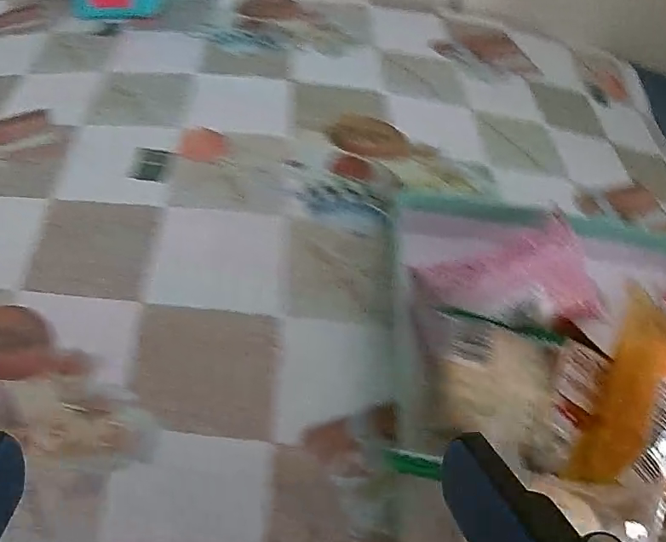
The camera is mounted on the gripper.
1. Is pixel (609, 382) or is pixel (117, 245) the farther one from the camera?
[a] pixel (117, 245)
[b] pixel (609, 382)
[a] pixel (117, 245)
2. What's the z-distance of pixel (431, 5) from the camera?
[a] 45.1 cm
[b] 25.8 cm
[a] 45.1 cm
3. So how far is pixel (609, 382) from pixel (431, 5)?
[a] 18.9 cm
[b] 38.4 cm
[b] 38.4 cm
4. Distance of pixel (414, 250) relative to pixel (117, 245)?
[a] 29.4 cm
[b] 15.6 cm
[b] 15.6 cm
5. What's the range from the camera to pixel (145, 25)?
[a] 18.4 cm
[b] 76.2 cm
[c] 37.4 cm
[d] 155.0 cm
[c] 37.4 cm
6. Does the gap between the lens and pixel (616, 377) exceed 10 cm?
[a] Yes
[b] No
[a] Yes
7. What distance separates pixel (414, 250) from the camera?
[a] 51.1 cm
[b] 27.9 cm
[b] 27.9 cm
